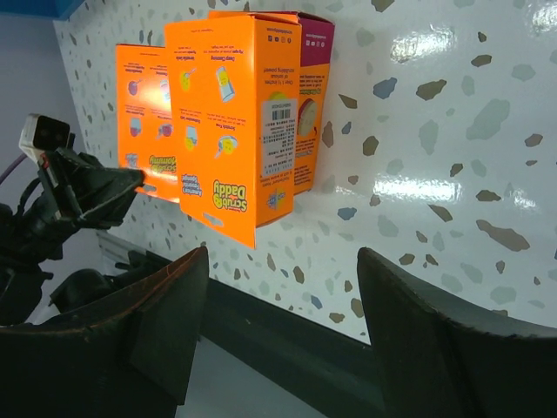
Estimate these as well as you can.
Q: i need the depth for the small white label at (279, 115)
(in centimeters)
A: 22.7 cm
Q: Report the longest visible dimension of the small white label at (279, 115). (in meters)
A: 0.049 m
